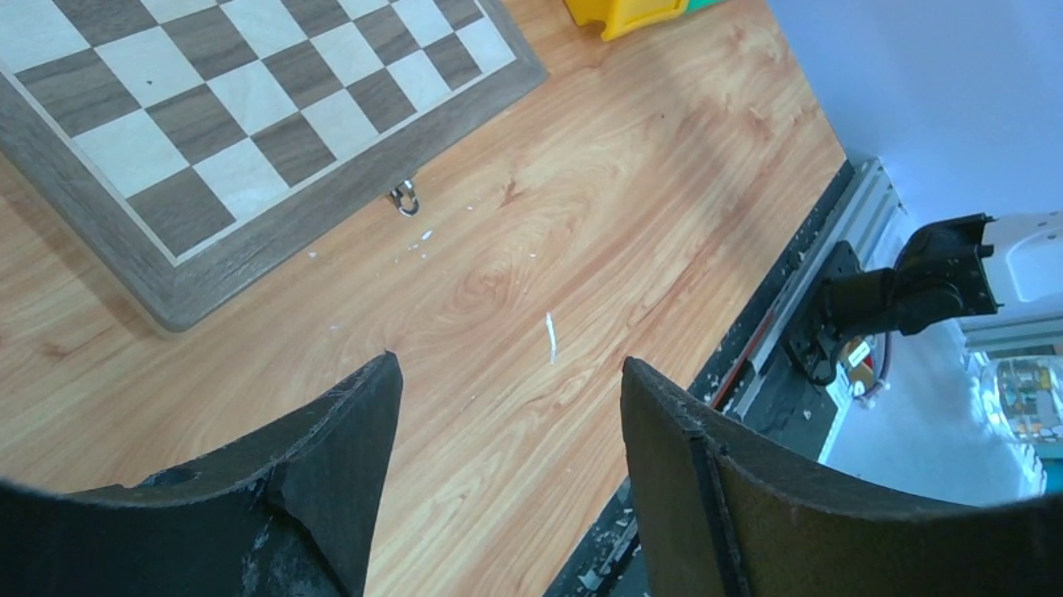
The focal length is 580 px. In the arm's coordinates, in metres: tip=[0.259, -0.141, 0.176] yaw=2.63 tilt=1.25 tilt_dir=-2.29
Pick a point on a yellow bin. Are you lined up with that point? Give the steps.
Yellow bin: at (625, 1)
Where the gripper would land if lowered vertically: (325, 417)
Gap right in the picture ≈ 0.178 m
Gap up in the picture ≈ 0.316 m
Picture right, in the arm's axes = (cos(yaw), sin(yaw)) = (cos(2.63), sin(2.63)) = (-0.872, 0.490)
Picture up, in the arm's axes = (-sin(yaw), cos(yaw)) = (-0.490, -0.872)
Move = gap right · picture right + gap up · picture up = 0.178 · (-0.872, 0.490) + 0.316 · (-0.490, -0.872) = (-0.310, -0.188) m
Target = tip + move = (0.259, -0.141) + (-0.310, -0.188) = (-0.051, -0.329) m
Distance to move = √((-0.310)² + (-0.188)²) = 0.363 m
Lined up (within 0.02 m)? 0.363 ≥ 0.02, so no
